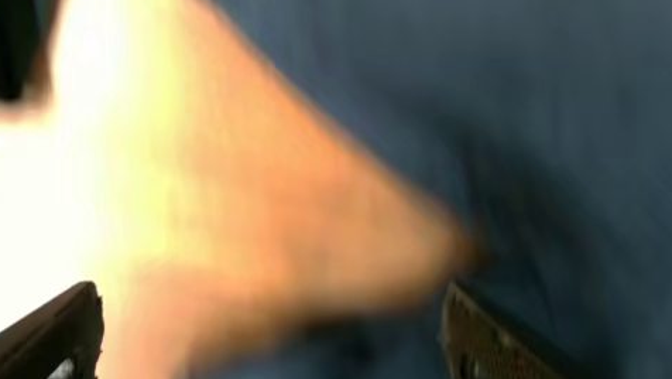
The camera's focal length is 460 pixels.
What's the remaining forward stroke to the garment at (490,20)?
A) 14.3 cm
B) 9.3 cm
A
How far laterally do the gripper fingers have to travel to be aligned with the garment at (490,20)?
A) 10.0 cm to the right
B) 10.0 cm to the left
A
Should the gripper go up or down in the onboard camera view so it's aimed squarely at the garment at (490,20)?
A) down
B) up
B
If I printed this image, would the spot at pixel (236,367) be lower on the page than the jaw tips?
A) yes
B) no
A
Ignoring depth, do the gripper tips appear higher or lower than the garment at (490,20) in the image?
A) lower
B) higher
A
